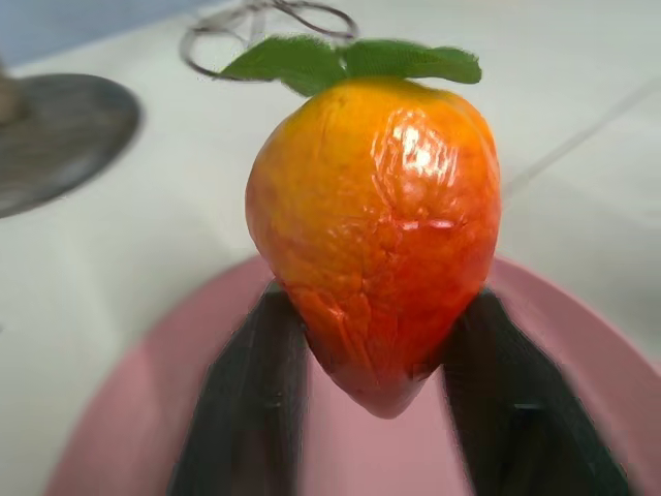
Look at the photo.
Of the plate at (578, 351) and the glossy fruit at (377, 243), which is a longer way from the camera? -> plate
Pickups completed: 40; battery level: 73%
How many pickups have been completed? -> 40 pickups
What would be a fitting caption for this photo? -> A gripper holds a shiny red-orange fruit above a pink plate.
In terms of depth, which comes first from the camera: the surface at (191, 22) or the surface at (152, 281)? -> surface at (152, 281)
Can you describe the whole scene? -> A glossy red-orange fruit with green leaves is held up close to the camera between two dark, blurry gripper fingers. Below it is a round pink plate on a pale surface. A round, silvery metal object sits at the left, and a thin, dark looped item lies near the top.
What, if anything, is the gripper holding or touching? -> The dark gripper fingers are holding a shiny red-orange fruit with green leaves on top.
